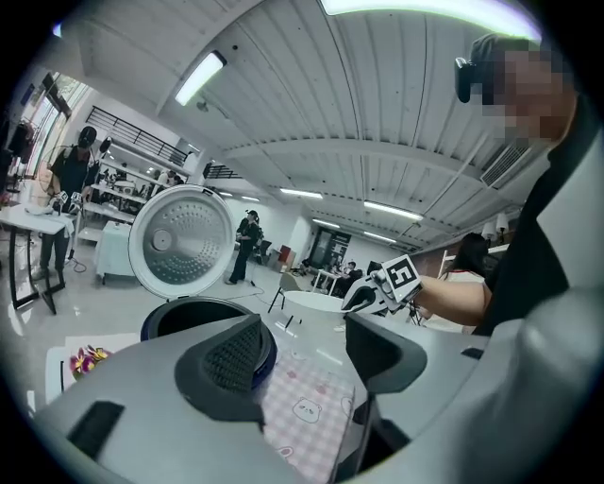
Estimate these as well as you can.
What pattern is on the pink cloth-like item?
A checked pattern
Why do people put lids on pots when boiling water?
A lid traps heat, so the water boils faster.
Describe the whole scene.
A wide fisheye view shows a bright indoor workspace with a ribbed white ceiling and strip lights. In front are gripper jaws, an open pot-like appliance with its lid raised, and a pink and white checked item. A person with a head-mounted device is at the right, and other people and tables are in the background.
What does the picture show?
A gripper's jaws are in front of an open rice cooker on a table in a large white room with people working in it.
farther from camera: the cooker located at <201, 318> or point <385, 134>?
point <385, 134>
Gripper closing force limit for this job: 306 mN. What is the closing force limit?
306 mN
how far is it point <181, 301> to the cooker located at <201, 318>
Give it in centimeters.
7 centimetres
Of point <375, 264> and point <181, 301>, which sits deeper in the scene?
point <375, 264>
